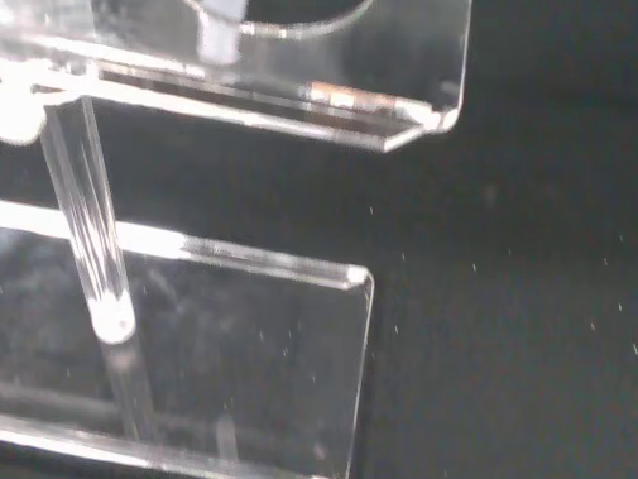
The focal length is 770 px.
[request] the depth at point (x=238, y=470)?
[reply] ~28.1 centimetres.
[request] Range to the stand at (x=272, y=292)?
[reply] ~32.6 centimetres.
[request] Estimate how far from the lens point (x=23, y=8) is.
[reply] ~15.0 centimetres.
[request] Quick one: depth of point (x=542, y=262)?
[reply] ~35.1 centimetres.
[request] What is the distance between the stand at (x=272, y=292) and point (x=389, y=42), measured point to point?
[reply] ~18.7 centimetres.
